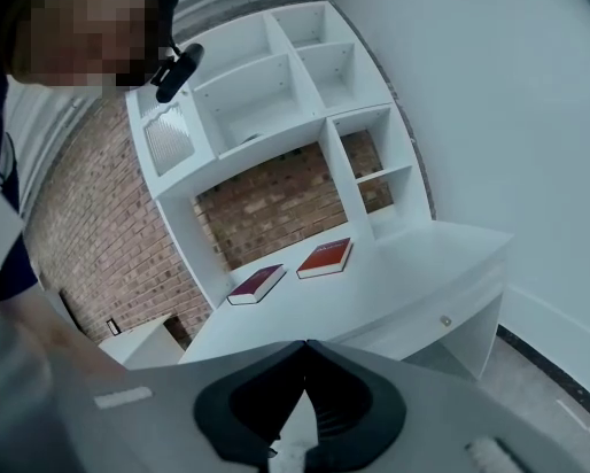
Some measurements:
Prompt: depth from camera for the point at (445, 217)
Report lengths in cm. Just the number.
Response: 82

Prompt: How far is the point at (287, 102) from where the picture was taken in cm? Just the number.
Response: 75

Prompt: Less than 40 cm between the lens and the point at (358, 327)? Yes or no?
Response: yes

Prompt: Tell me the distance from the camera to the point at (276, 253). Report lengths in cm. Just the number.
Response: 93

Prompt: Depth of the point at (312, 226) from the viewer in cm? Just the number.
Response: 93

